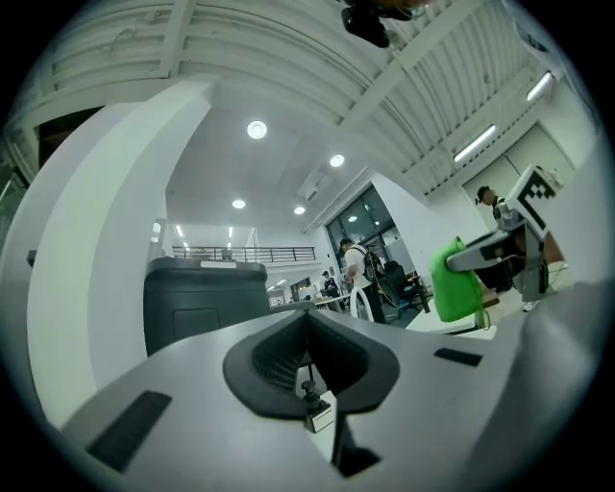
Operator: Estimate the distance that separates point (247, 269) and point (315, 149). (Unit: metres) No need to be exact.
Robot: 4.34 m
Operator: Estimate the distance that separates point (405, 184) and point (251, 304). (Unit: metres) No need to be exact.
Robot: 3.06 m
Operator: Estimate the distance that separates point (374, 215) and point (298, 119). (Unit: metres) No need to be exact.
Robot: 4.54 m
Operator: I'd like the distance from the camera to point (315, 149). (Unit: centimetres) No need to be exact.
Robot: 381 cm
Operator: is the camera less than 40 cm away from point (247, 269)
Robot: no
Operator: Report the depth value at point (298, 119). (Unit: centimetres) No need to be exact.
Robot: 106 cm
